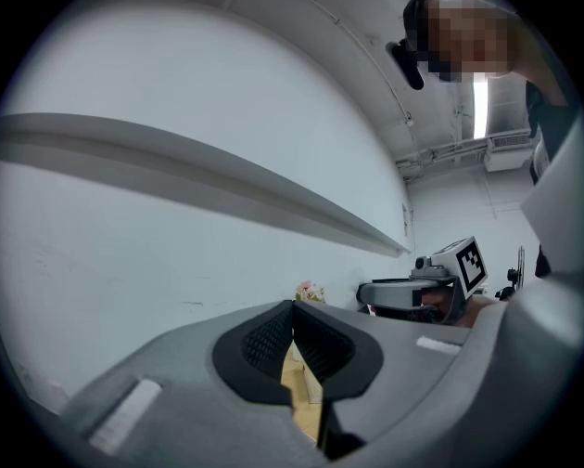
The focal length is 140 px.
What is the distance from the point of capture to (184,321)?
389 millimetres

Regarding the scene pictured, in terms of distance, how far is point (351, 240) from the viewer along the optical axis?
3.652 ft

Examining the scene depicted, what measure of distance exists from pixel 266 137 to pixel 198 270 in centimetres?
57.0

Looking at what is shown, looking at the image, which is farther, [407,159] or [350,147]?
[407,159]

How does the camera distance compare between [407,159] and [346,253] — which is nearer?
[346,253]

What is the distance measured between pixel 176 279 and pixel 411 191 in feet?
14.085

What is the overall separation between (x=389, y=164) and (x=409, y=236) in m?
1.527

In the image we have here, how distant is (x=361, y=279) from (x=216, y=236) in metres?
1.216

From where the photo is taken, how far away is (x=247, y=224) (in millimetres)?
586

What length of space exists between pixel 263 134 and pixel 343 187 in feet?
1.788

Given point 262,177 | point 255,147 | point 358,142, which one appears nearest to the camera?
point 255,147

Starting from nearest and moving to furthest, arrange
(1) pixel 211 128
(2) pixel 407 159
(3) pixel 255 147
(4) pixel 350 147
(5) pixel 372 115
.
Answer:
(1) pixel 211 128
(3) pixel 255 147
(4) pixel 350 147
(5) pixel 372 115
(2) pixel 407 159

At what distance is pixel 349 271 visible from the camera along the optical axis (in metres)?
1.051

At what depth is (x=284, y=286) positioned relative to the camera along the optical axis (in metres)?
0.672

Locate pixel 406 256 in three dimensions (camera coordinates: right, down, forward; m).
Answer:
(2.455, 0.495, 2.488)

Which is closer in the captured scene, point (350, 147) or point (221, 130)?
point (221, 130)

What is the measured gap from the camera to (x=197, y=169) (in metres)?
0.468

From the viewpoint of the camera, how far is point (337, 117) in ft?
2.974

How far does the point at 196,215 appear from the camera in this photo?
46.0 cm

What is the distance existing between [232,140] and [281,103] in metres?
0.399

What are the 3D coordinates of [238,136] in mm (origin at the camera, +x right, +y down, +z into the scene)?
(-187, -343, 412)

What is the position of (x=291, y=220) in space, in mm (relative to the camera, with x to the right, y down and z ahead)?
(-3, -72, 740)

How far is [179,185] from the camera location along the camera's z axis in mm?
424
